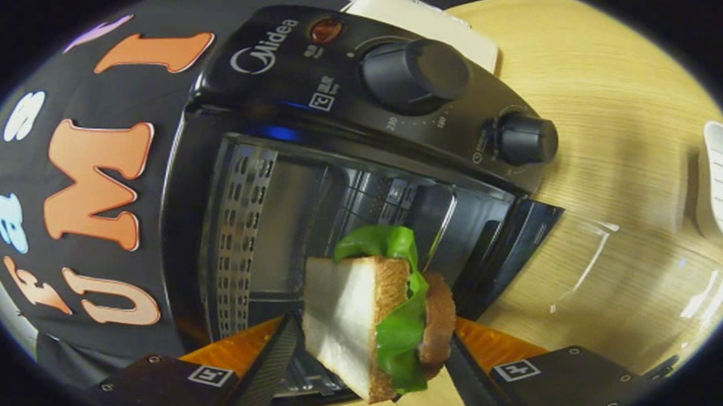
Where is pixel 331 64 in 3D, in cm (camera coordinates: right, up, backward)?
(-1.0, 5.6, -8.3)

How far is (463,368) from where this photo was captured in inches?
3.39

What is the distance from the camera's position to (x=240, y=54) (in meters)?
0.07

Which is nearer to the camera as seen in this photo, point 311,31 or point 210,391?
point 210,391

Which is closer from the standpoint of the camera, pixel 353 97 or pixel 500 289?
pixel 353 97

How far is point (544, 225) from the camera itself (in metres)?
0.14

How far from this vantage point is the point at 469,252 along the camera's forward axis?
16.4cm

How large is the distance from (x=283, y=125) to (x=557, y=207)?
15.6 cm

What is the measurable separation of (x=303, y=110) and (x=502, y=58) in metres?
0.22

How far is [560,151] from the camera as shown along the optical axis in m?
0.14

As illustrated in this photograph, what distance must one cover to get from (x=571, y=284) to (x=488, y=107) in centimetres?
12.3

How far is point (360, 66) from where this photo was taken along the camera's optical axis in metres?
0.09

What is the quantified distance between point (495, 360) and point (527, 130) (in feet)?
0.38

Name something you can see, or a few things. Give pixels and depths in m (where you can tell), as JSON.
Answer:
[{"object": "wedge-shaped sandwich", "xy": [375, 316]}, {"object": "glass door", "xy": [518, 252]}, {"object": "black metal toaster oven", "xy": [288, 158]}, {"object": "small reddish indicator lamp", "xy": [325, 29], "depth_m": 0.077}]

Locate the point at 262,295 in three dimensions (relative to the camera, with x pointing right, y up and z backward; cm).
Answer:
(-15.6, -16.3, -37.8)

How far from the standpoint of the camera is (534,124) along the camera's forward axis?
104 millimetres

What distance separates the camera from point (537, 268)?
141 mm

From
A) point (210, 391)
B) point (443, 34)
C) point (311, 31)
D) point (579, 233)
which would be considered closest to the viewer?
point (210, 391)
